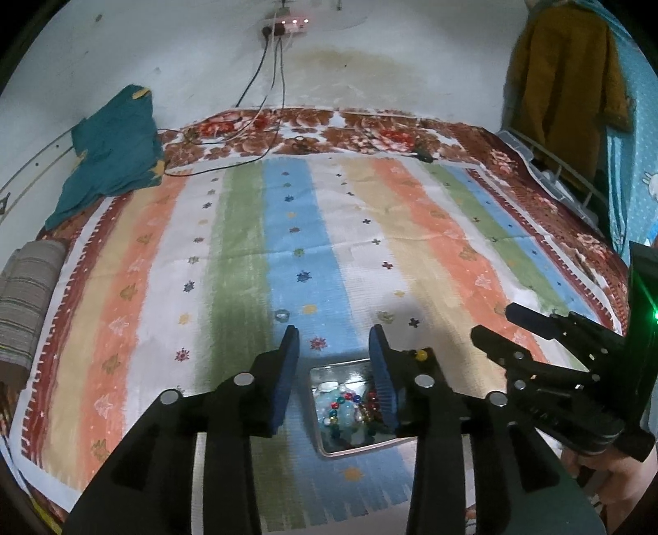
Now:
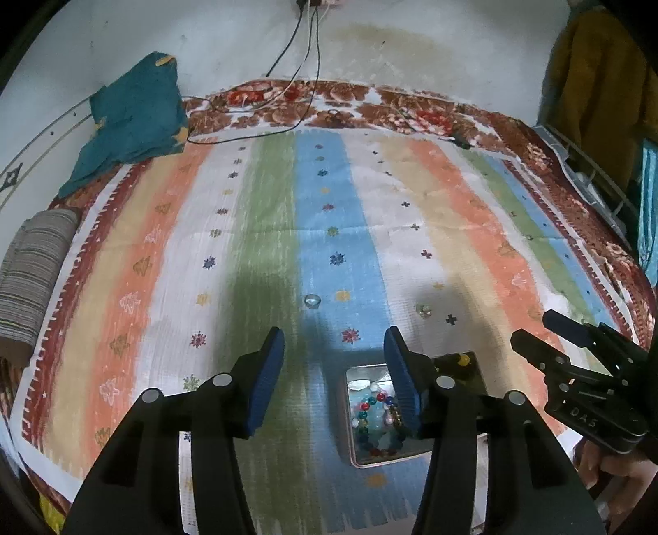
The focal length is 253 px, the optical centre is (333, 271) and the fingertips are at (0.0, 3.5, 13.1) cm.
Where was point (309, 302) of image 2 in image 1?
[279, 316]
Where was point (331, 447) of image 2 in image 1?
[307, 445]
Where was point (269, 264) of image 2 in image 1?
[242, 285]
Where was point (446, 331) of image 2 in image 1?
[409, 334]
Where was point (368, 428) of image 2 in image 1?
[339, 425]
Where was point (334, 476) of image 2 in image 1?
[312, 472]
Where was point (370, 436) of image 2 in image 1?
[342, 432]
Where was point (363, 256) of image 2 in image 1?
[327, 272]
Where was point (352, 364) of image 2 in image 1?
[320, 368]
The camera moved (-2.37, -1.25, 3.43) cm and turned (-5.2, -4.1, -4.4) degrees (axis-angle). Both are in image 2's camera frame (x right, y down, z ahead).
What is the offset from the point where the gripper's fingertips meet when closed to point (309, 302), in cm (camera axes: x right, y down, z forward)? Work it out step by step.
In image 1: (279, 316)
Lens distortion: too large to triangulate
Estimated depth ~ 32.0 cm
Right of the camera = (x - centre x) * depth / focal length = (309 - 333) * 32.0 / 253 = -3.0 cm
Down from the camera = (y - centre y) * depth / focal length = (302 - 271) * 32.0 / 253 = 3.9 cm
From the fingertips = (right, down, depth) - fingertips = (-3.0, 3.9, 32.0) - (0.0, 3.5, 13.1) = (-3.0, 0.4, 18.9) cm
Is that point where the fingertips would close? no
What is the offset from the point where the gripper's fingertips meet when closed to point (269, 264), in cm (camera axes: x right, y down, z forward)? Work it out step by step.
In image 1: (242, 285)
Lens distortion: small
Without the rotation = (242, 285) rotated by (5.2, 4.1, 4.4) degrees = (262, 256)
Parallax in y = 256 - 264 = -8 px, too small to triangulate
Estimated depth ~ 34.8 cm
Right of the camera ~ -9.0 cm
Down from the camera ~ -1.0 cm
From the fingertips = (right, down, depth) - fingertips = (-9.0, -1.0, 34.8) - (0.0, 3.5, 13.1) = (-9.0, -4.5, 21.7) cm
Is that point where the fingertips would close? no
